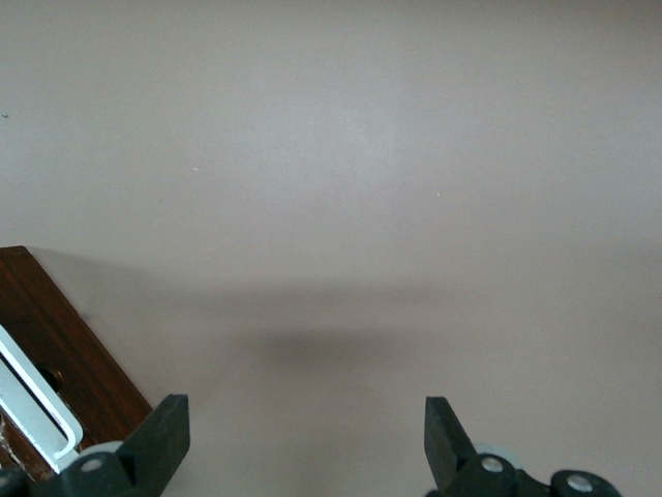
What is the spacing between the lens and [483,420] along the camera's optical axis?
604 mm

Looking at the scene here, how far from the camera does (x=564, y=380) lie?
59.4 centimetres

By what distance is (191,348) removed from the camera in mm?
584

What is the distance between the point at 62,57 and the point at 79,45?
0.027 meters

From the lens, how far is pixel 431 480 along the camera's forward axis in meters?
0.623

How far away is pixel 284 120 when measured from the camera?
53.0 centimetres

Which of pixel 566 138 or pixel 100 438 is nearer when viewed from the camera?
pixel 100 438

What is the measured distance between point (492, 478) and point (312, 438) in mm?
565

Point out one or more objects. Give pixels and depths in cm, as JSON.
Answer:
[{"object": "brown cabinet", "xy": [63, 346], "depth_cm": 50.9}]

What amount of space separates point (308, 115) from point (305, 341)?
31.4 cm

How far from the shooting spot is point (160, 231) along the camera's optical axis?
0.554 meters

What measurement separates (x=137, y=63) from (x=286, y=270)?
0.333 m

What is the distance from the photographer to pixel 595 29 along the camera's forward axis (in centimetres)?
51.1

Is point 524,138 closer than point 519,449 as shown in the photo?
Yes

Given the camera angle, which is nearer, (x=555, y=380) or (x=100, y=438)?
(x=100, y=438)

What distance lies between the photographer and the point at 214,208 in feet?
1.801

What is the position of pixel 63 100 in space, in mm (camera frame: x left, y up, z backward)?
(357, 202, -525)

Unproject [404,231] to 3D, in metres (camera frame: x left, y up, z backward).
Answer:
(-0.098, 0.032, -0.555)
